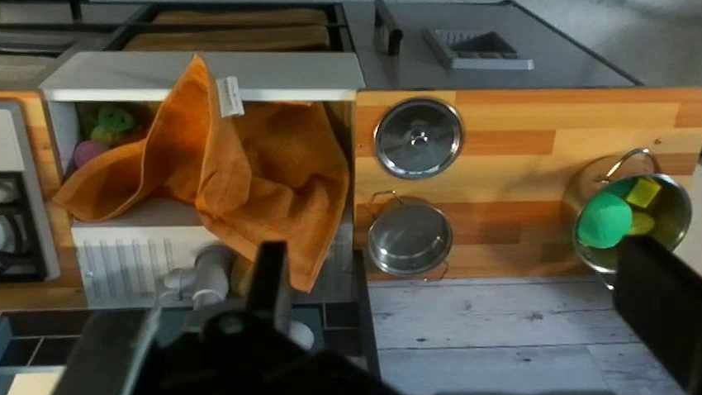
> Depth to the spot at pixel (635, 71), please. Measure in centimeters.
121.2 centimeters.
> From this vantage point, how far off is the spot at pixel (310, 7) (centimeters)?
112.6 centimeters.
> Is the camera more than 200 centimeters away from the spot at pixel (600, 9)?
No.
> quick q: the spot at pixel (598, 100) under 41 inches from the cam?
Yes.
